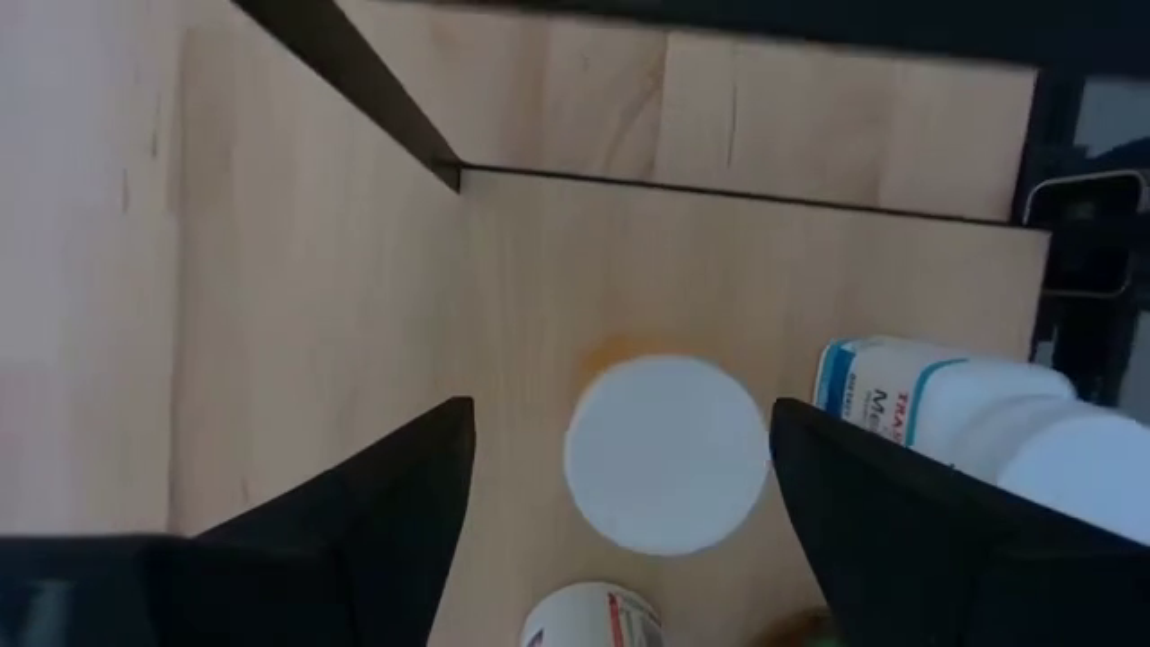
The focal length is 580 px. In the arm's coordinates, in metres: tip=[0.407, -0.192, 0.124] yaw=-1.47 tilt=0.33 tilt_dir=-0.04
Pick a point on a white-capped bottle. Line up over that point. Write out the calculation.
White-capped bottle: at (665, 450)
Going straight down, the gripper lands at: (621, 414)
Offset right in the picture ~ 0.009 m
Offset up in the picture ~ -0.008 m
Picture right, in the arm's axes = (cos(yaw), sin(yaw)) = (cos(-1.47), sin(-1.47)) = (0.101, -0.995)
Picture up, in the arm's axes = (-sin(yaw), cos(yaw)) = (0.995, 0.101)
Move = offset right * picture right + offset up * picture up = 0.009 * (0.101, -0.995) + (-0.008) * (0.995, 0.101) = (-0.007, -0.010) m
Target = tip + move = (0.407, -0.192) + (-0.007, -0.010) = (0.400, -0.202) m
Distance to move = sqrt((-0.007)**2 + (-0.010)**2) = 0.012 m
Lined up to begin with (within 0.02 m)? 0.012 < 0.02, so yes
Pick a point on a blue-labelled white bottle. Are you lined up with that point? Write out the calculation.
Blue-labelled white bottle: at (937, 407)
Going straight down, the gripper lands at: (621, 414)
Offset right in the picture ~ 0.074 m
Offset up in the picture ~ 0.000 m
Picture right, in the arm's axes = (cos(yaw), sin(yaw)) = (cos(-1.47), sin(-1.47)) = (0.101, -0.995)
Picture up, in the arm's axes = (-sin(yaw), cos(yaw)) = (0.995, 0.101)
Move = offset right * picture right + offset up * picture up = 0.074 * (0.101, -0.995) + 0.000 * (0.995, 0.101) = (0.007, -0.074) m
Target = tip + move = (0.407, -0.192) + (0.007, -0.074) = (0.414, -0.266) m
Distance to move = sqrt(0.007**2 + (-0.074)**2) = 0.074 m
Lined up (within 0.02 m)? 0.074 >= 0.02, so no
